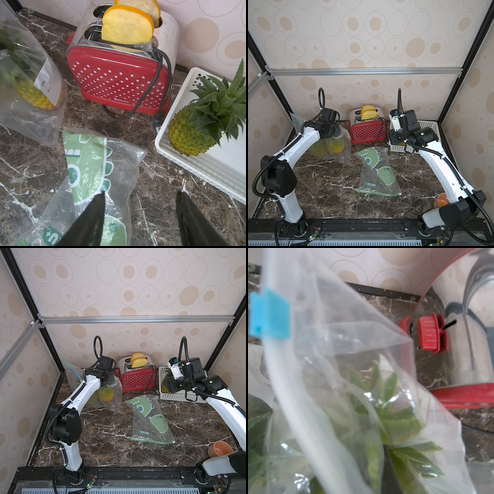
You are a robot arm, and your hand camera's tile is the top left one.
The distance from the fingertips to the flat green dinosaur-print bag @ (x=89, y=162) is 21.6 cm.
